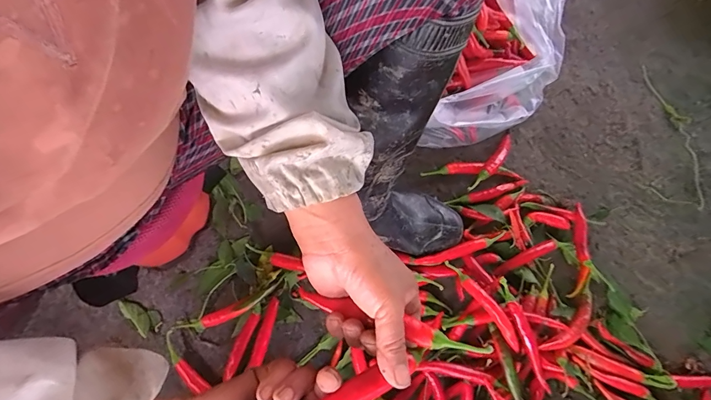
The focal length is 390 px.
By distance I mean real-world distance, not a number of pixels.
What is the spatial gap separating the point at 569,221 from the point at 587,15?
1.524 ft

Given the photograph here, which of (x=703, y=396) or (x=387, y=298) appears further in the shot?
(x=703, y=396)

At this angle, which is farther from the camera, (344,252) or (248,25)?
(344,252)

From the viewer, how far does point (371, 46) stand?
31.9cm

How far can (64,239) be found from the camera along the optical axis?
0.251m

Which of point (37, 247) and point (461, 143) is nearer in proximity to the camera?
point (37, 247)

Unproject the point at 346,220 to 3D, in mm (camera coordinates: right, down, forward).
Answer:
(-7, 15, 297)

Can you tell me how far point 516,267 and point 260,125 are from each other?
19.03 inches

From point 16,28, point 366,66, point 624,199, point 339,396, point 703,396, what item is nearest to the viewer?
point 16,28

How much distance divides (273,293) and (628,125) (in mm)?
684

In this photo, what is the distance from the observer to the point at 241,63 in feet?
0.850

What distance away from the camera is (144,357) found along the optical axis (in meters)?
0.273

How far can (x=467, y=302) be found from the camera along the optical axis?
55.6 cm

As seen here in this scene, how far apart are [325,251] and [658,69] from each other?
2.730 ft

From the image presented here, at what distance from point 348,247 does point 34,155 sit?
192mm

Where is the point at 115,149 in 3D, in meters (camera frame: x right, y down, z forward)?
(-0.145, -0.031, 0.233)

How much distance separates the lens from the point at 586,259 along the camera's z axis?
598mm

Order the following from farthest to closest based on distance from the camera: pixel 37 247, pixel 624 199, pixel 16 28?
pixel 624 199
pixel 37 247
pixel 16 28

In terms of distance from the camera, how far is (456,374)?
513 millimetres

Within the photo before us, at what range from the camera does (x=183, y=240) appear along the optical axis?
56.7 centimetres

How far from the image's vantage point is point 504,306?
0.544 m

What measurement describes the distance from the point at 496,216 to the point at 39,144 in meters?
0.562

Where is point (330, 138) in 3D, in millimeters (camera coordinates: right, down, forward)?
(-17, -41, 258)
